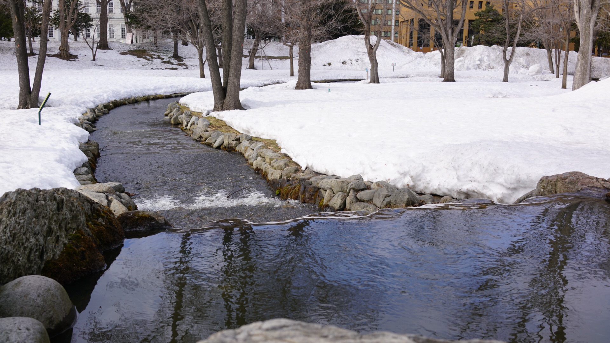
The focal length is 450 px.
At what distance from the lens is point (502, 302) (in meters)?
4.04

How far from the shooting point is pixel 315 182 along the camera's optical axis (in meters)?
8.23

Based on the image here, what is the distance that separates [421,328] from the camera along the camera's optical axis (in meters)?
3.70

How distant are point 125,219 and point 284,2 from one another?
26.0 meters

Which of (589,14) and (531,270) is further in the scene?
(589,14)

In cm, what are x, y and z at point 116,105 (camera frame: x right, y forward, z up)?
(-876, 2089, 307)

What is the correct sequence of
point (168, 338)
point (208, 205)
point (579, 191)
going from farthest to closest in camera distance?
1. point (208, 205)
2. point (579, 191)
3. point (168, 338)

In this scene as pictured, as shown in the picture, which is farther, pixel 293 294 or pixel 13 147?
pixel 13 147

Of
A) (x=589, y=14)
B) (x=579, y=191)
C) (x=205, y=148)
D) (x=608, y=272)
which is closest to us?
(x=608, y=272)

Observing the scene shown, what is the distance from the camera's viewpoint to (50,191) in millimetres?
5012

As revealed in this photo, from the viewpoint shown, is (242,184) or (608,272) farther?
(242,184)

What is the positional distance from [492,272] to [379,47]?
47.8m

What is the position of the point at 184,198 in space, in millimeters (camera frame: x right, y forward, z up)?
(-2199, 8211, -490)

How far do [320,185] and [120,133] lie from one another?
351 inches

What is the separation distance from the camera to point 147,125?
16094 millimetres

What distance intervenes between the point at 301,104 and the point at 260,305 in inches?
472

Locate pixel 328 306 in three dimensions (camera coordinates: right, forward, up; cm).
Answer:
(21, 407, -122)

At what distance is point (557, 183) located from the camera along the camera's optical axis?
6805mm

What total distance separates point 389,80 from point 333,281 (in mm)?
29981

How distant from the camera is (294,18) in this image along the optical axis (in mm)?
23781

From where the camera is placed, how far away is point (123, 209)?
670 centimetres

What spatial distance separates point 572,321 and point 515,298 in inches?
18.8

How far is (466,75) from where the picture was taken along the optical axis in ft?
120
